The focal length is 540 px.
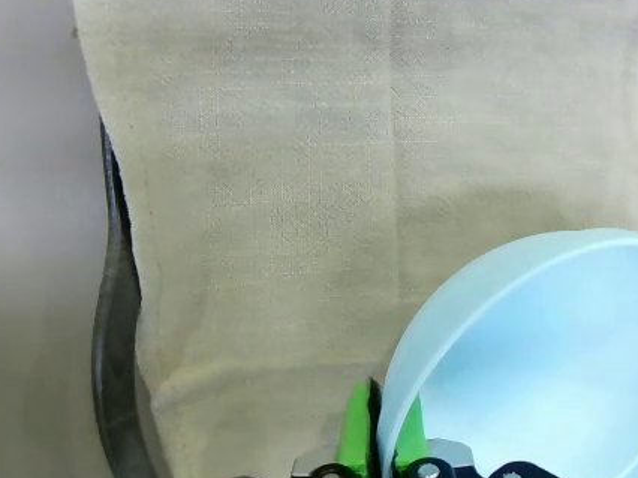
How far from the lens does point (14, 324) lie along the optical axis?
0.504 ft

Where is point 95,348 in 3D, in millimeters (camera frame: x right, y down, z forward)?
(-71, 35, 160)

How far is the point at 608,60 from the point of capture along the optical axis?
0.172m

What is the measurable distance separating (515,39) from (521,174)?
0.147 feet

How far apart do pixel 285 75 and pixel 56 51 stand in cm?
6.7

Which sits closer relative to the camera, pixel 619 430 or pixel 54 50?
pixel 54 50

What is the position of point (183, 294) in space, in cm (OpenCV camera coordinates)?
(-4.0, 1.6, 15.6)

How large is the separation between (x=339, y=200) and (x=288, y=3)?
0.059m

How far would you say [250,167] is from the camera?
0.496 ft

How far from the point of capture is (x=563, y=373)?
169 mm

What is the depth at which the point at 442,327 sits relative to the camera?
129 mm

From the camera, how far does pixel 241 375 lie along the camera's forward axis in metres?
0.167

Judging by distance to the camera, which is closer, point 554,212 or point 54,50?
point 54,50

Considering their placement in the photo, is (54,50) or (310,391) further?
(310,391)

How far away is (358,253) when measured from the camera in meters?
0.163

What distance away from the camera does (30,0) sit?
0.131 meters

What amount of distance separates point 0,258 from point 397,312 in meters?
0.126

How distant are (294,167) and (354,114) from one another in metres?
0.023

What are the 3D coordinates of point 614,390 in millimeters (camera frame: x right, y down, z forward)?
(104, 55, 167)

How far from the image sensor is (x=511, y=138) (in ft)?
0.550

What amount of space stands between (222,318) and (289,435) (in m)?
0.048
